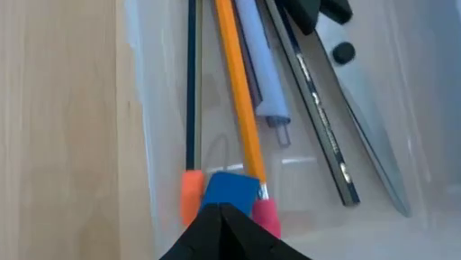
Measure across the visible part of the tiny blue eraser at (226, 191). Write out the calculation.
Actual size ≈ 2.0 cm
Edge pixels: (206, 188), (256, 197)
Size in the image = √((256 - 206)² + (197 - 188)²) = 51 px
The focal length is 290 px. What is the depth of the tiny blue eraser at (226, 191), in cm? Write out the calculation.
Distance from the camera = focal length · actual size / size in the image = 290 · 2.0 / 51 = 11.4 cm
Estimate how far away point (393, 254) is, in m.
0.14
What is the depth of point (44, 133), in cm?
14.5
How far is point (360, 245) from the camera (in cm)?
13.7
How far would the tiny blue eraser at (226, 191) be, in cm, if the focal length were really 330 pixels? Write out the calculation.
Distance from the camera = focal length · actual size / size in the image = 330 · 2.0 / 51 = 12.9 cm
